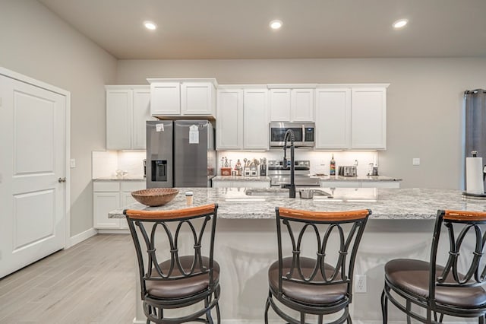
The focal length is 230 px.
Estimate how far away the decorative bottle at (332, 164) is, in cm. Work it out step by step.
Edges: (332, 154), (332, 175)
Real size ≈ 39.4 cm
Size in the image = 175 - 154 = 21 px
Depth = focal length · real size / size in the image = 230 · 39.4 / 21 = 431.5 cm
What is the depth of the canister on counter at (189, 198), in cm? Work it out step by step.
Edges: (189, 191), (189, 206)
Real size ≈ 10.8 cm
Size in the image = 206 - 191 = 15 px
Depth = focal length · real size / size in the image = 230 · 10.8 / 15 = 165.6 cm
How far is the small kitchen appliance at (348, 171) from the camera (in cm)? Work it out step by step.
Edges: (338, 171), (356, 171)
Real size ≈ 33.5 cm
Size in the image = 356 - 338 = 18 px
Depth = focal length · real size / size in the image = 230 · 33.5 / 18 = 428.1 cm
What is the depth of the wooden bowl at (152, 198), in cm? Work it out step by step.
Edges: (131, 195), (178, 191)
Real size ≈ 31.5 cm
Size in the image = √((178 - 131)² + (195 - 191)²) = 47 px
Depth = focal length · real size / size in the image = 230 · 31.5 / 47 = 154.1 cm
